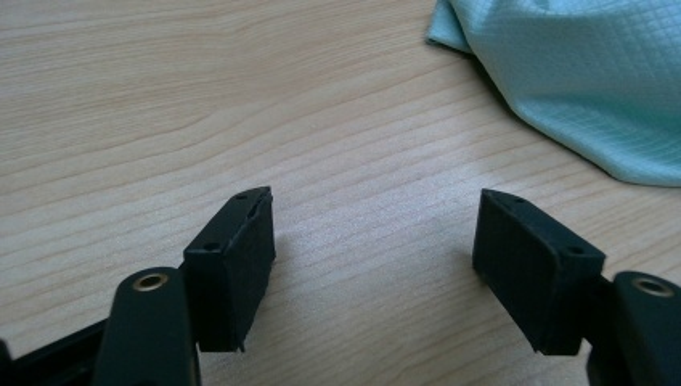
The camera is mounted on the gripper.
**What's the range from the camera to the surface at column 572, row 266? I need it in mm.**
Somewhere near 61mm.

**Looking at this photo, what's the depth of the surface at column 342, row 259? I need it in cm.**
Somewhere near 10.6cm.

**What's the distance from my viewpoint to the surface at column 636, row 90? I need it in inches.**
Approximately 4.3in.

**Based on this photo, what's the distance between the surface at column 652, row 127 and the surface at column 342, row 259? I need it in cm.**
The distance is about 11.5cm.

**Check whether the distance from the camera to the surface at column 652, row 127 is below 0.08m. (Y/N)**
N.

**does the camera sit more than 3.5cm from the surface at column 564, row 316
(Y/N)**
Y.

